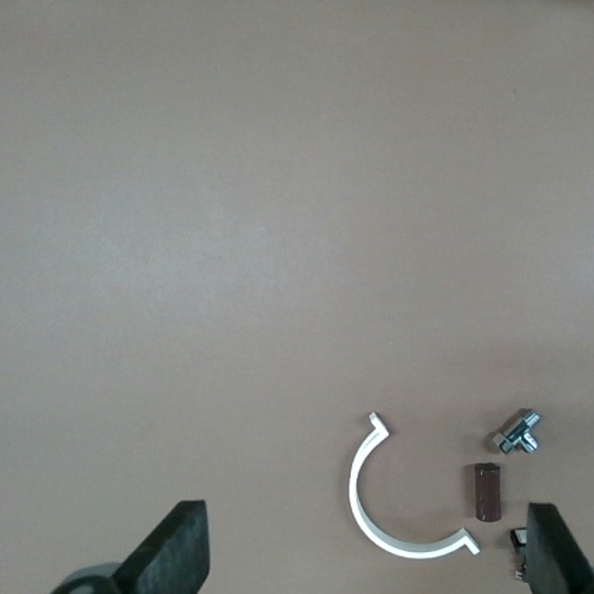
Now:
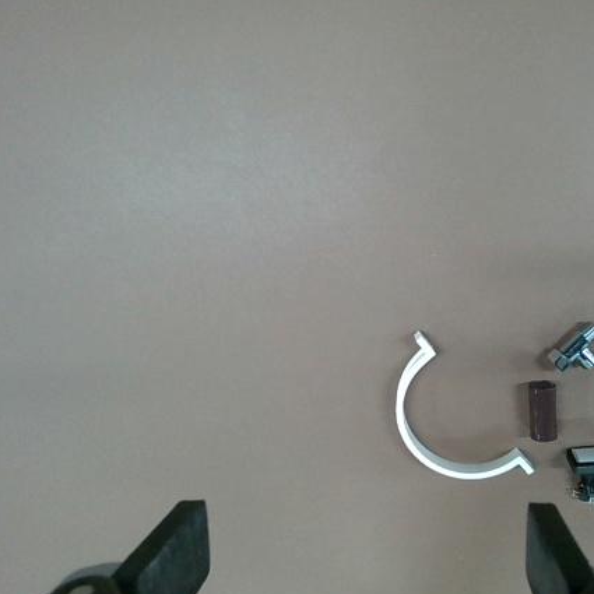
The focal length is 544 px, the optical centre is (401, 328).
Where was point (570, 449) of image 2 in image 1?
[514, 530]
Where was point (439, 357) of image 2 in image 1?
[392, 437]
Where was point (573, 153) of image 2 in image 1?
[515, 258]
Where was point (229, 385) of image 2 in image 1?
[188, 459]
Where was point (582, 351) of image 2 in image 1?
[523, 436]
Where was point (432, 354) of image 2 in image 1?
[385, 434]
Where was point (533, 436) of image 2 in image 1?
[478, 516]
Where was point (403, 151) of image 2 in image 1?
[366, 249]
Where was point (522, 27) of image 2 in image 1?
[472, 152]
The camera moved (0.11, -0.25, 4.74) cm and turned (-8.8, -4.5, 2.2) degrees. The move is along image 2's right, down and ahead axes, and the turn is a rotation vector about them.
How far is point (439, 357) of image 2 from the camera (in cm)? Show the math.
In image 1: (392, 437)
Lens distortion: small
Without the rotation = (392, 437) rotated by (8.8, 4.5, -2.2) degrees = (437, 352)
Disparity in y = 352 − 357 = -5 px, too small to triangulate
Depth ≈ 59.2 cm
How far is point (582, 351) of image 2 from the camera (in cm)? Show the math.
In image 1: (523, 436)
Lens distortion: small
Without the rotation = (523, 436) rotated by (8.8, 4.5, -2.2) degrees = (569, 347)
Disparity in x = 569 − 582 = -13 px
Pixels from centre = 569 − 401 = 168 px
Depth = (focal length × move right − pixels from centre × move ahead) ÷ disparity = (544 × 0.11 − 168 × 4.74) ÷ (-13) = (59.84 − 796.32) ÷ (-13) = -736.48 ÷ (-13) = 56.7 cm
